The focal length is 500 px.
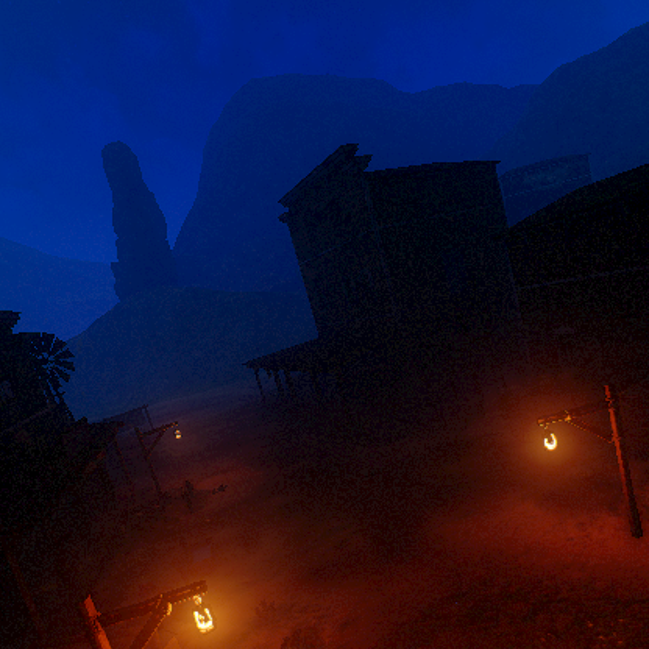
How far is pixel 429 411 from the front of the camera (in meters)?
23.6

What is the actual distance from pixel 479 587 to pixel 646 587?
3120 millimetres

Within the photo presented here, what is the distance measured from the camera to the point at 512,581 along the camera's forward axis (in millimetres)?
9407

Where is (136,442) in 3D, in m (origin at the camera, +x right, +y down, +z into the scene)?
(-10.46, 6.81, 29.40)

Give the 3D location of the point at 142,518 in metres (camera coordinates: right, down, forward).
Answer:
(-6.41, 7.03, 18.29)

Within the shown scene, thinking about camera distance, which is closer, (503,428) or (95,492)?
(503,428)

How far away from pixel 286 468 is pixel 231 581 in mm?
8321

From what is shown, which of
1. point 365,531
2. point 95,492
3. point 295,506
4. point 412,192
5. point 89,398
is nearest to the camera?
point 365,531

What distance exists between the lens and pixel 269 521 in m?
16.2

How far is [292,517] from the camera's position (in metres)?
16.0

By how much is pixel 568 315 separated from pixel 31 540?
61.0 ft

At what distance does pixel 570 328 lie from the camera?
55.0 feet

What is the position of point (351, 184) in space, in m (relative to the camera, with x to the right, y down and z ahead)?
(1.43, -6.44, 24.09)

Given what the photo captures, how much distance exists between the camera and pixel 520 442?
16.4 meters

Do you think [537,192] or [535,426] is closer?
[535,426]

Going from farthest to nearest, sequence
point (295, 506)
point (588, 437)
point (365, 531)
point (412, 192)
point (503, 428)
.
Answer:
1. point (412, 192)
2. point (503, 428)
3. point (295, 506)
4. point (588, 437)
5. point (365, 531)

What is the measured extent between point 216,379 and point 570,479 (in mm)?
53599

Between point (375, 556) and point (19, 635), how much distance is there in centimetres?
814

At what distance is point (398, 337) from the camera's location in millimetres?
23735

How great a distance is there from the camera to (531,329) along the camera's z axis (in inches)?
728

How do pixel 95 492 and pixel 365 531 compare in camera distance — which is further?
pixel 95 492

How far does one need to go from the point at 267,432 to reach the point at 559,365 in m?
17.0

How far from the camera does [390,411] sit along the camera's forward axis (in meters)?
22.9
